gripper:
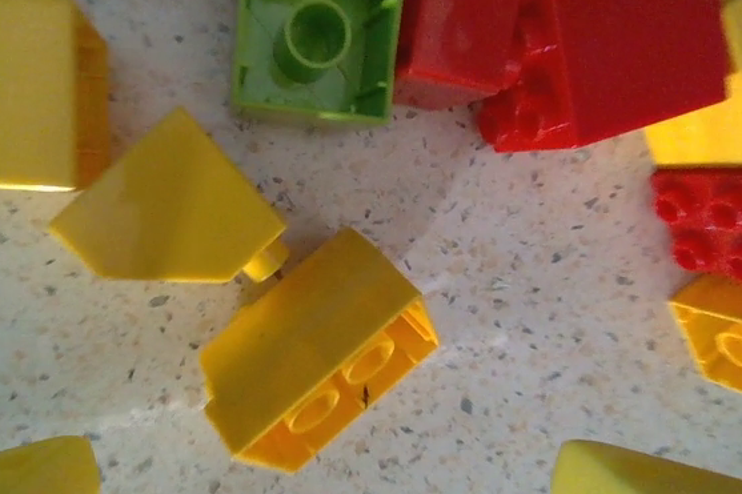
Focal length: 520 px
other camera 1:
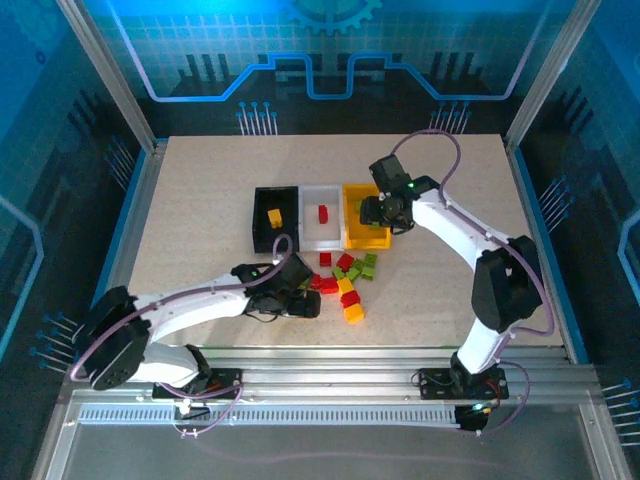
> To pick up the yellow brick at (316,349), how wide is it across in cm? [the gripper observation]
about 4.6cm
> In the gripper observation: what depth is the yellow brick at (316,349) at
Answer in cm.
about 10.0cm
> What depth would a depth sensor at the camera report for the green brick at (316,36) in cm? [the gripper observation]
about 10.6cm
